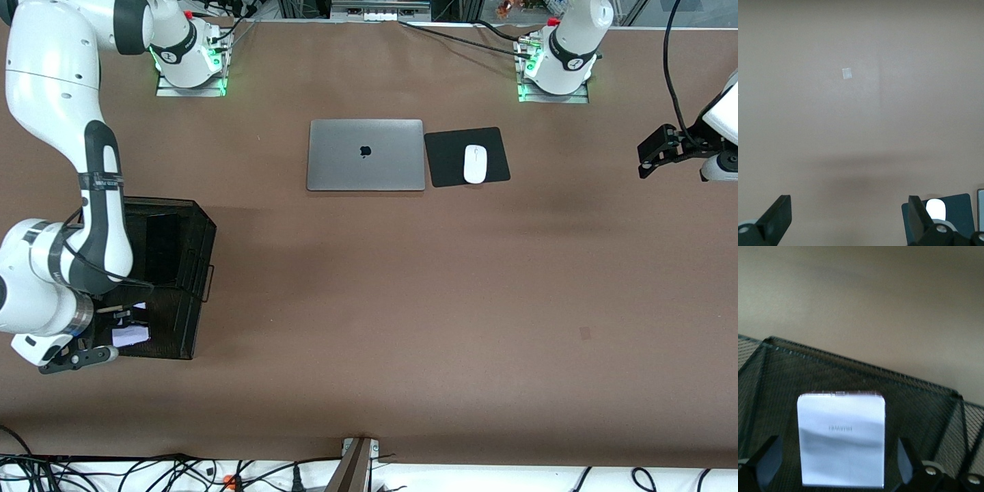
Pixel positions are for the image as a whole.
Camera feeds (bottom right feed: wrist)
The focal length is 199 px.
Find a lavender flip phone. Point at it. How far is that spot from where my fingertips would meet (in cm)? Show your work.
Where the fingertips would meet: pixel (841, 442), depth ~ 16.4 cm
Lavender flip phone: pixel (841, 437), depth ~ 16.5 cm
Forward = object depth - fingertip depth = 16.5 - 16.4 = 0.1 cm
Right of the fingertips ~ 0.0 cm
Down from the fingertips ~ -0.3 cm
Straight-line distance = sqrt(forward**2 + right**2 + down**2) = sqrt(0.1**2 + 0.0**2 + (-0.3)**2) = 0.3 cm
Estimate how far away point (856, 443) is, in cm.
16.5
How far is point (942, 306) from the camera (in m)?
0.231
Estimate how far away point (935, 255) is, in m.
0.223
